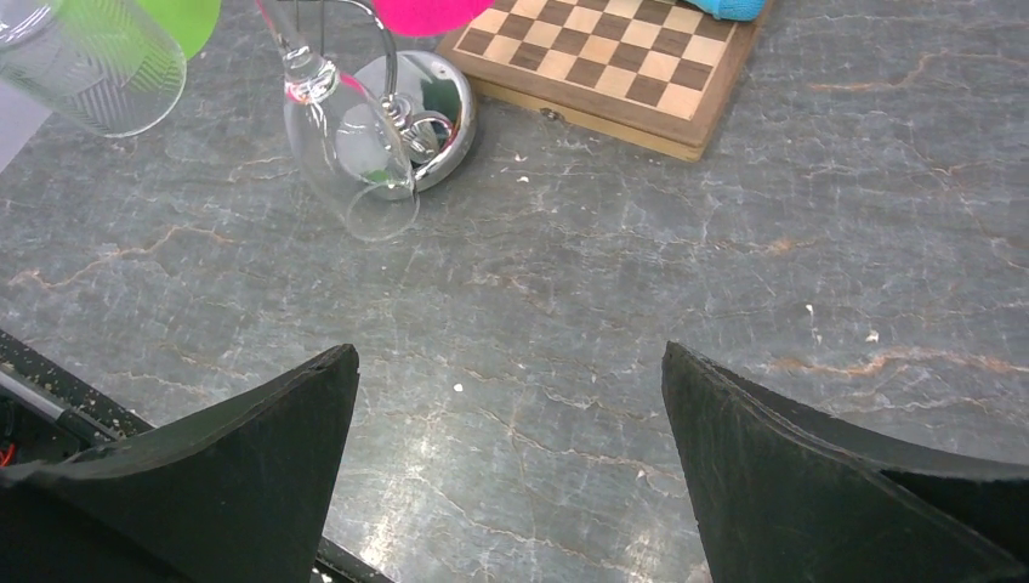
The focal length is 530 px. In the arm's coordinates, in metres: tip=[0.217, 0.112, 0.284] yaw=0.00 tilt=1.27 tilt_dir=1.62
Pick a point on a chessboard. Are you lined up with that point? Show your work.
Chessboard: at (623, 66)
Going straight down, the gripper lands at: (571, 448)
Error right in the picture ~ 0.064 m
Error up in the picture ~ 0.343 m
Picture right, in the arm's axes = (cos(yaw), sin(yaw)) = (cos(0.00), sin(0.00)) = (1.000, 0.000)
Picture up, in the arm's axes = (-sin(yaw), cos(yaw)) = (0.000, 1.000)
Move = error right * picture right + error up * picture up = 0.064 * (1.000, 0.000) + 0.343 * (0.000, 1.000) = (0.064, 0.343) m
New position = tip + move = (0.217, 0.112) + (0.064, 0.343) = (0.281, 0.455) m
Length of the move = sqrt(0.064**2 + 0.343**2) = 0.349 m
Lined up (within 0.02 m)? 0.349 >= 0.02, so no
